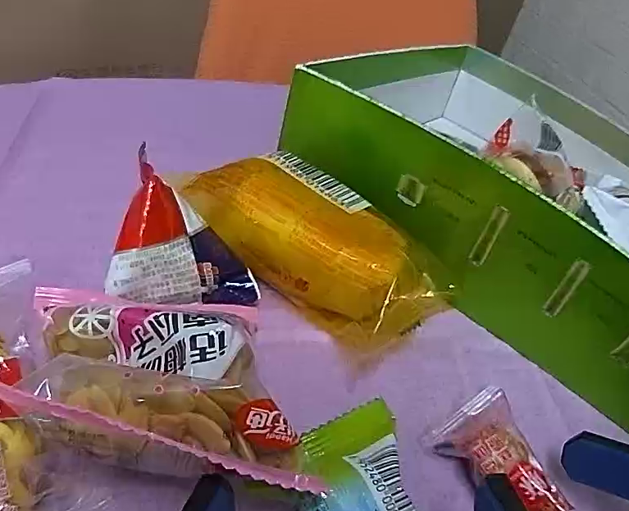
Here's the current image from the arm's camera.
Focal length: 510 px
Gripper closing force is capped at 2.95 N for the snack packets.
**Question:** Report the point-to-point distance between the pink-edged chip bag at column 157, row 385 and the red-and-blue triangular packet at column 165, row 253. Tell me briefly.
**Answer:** Best guess: 6.1 cm.

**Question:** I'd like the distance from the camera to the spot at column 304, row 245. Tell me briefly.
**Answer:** 18.0 cm.

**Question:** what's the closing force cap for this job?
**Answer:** The closing force is capped at 2.95 N.

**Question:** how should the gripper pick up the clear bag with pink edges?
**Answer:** Grip it lightly across the middle so the flat pieces inside don't get crushed.

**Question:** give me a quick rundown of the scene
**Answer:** Several wrapped snacks are spread over a purple table covering, including clear bags with pink edges and an amber-wrapped roll. An open green box with more packets inside sits on the right. Dark gripper tips show along the bottom and right edges.

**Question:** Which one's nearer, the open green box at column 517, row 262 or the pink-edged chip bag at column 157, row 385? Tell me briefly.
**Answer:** Going with the pink-edged chip bag.

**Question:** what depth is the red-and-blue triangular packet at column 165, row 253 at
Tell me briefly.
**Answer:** 16.6 cm from the camera.

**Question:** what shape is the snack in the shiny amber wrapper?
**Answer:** Long, rounded cylinder

